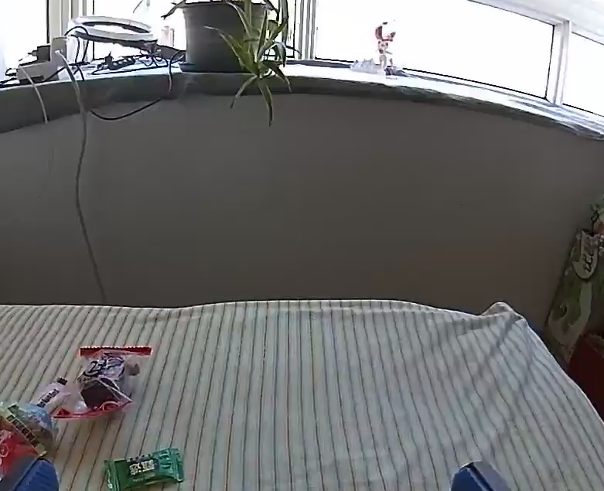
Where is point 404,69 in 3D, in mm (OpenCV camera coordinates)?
(320, -545, 1374)

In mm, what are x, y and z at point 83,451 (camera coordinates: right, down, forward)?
(-137, 127, 256)

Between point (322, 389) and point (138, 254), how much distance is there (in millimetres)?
514

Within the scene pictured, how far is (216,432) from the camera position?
0.285 m

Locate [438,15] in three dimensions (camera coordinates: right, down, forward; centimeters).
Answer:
(45.4, -76.6, 139.0)

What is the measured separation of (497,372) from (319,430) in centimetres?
16.3

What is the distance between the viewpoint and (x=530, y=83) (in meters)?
1.499

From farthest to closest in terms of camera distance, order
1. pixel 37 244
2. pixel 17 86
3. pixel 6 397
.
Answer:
pixel 37 244 → pixel 17 86 → pixel 6 397

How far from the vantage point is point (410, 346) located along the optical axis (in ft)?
1.265

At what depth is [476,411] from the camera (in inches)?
12.50

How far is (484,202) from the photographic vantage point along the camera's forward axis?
2.590 feet

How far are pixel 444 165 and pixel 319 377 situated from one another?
523 millimetres

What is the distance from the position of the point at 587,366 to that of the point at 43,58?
44.63 inches

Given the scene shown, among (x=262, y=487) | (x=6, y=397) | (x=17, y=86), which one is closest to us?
(x=262, y=487)

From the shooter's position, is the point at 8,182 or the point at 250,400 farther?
the point at 8,182

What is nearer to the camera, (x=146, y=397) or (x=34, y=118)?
(x=146, y=397)

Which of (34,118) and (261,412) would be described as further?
(34,118)

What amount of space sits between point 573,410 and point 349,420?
180 mm

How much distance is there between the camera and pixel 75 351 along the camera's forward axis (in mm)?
348

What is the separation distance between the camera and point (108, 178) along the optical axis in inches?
27.59

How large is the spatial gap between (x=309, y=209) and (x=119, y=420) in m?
0.519

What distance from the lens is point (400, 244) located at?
79.9 centimetres

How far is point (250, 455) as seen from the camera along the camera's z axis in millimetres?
268
